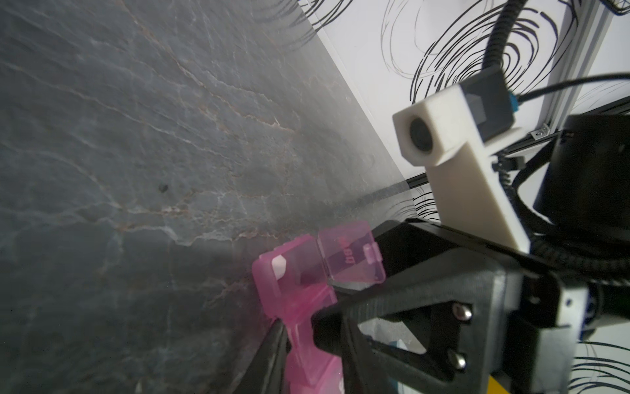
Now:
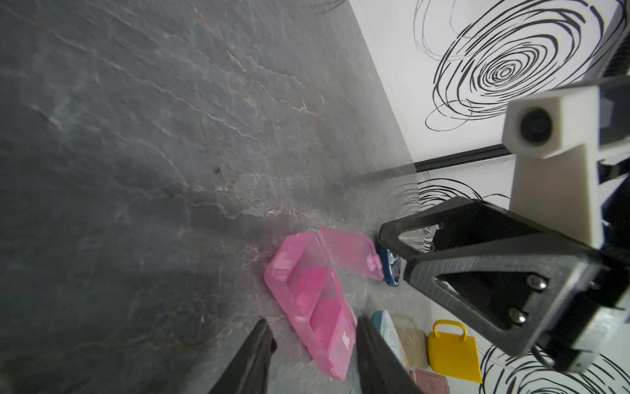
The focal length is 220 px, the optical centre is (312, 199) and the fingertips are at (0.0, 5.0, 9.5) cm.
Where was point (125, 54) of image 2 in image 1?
[29, 56]
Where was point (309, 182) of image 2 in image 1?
[289, 199]
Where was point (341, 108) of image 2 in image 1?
[320, 126]
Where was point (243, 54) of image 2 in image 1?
[199, 69]
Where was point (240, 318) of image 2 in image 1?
[202, 378]
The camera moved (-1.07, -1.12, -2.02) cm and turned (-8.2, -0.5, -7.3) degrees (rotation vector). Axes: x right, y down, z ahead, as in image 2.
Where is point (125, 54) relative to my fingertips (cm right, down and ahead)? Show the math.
Match in image 1: (29, 56)
Lens distortion: small
With the camera's turn undone = (29, 56) rotated by (8.2, 0.5, 7.3) degrees = (23, -33)
Shift in x = 23 - 125 = -102 px
Pixels from centre = 23 - 312 = -289 px
Depth = (focal length * move right - pixels from centre * move ahead) / shift = (220 * (-1.07) - (-289) * (-2.02)) / (-102) = (-235.4 - 583.78) / (-102) = -819.18 / (-102) = 8.0 cm
Right of the camera: about -6.8 cm
Down from the camera: about -5.0 cm
From the fingertips = (right, down, depth) - fingertips = (-6.8, -5.0, 8.0) - (0.0, 5.0, 9.5) = (-6.8, -10.0, -1.5) cm
Between the fingers? no
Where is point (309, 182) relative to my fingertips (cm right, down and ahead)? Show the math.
Match in image 1: (289, 199)
Lens distortion: small
With the camera's turn undone = (289, 199) rotated by (8.2, 0.5, 7.3) degrees = (293, 165)
Shift in y = 165 - 182 = -17 px
Pixels from centre = 165 - 199 = -34 px
Depth = (focal length * move down - pixels from centre * move ahead) / shift = (220 * (-1.12) - (-34) * (-2.02)) / (-17) = (-246.4 - 68.68) / (-17) = -315.08 / (-17) = 18.5 cm
Right of the camera = (x - centre x) * depth / focal length = (309 - 312) * 18.5 / 220 = -0.3 cm
Down from the camera = (y - centre y) * depth / focal length = (182 - 199) * 18.5 / 220 = -1.4 cm
From the fingertips = (right, down, depth) - fingertips = (-0.3, -1.4, 18.5) - (0.0, 5.0, 9.5) = (-0.3, -6.4, 9.0) cm
Between the fingers? no
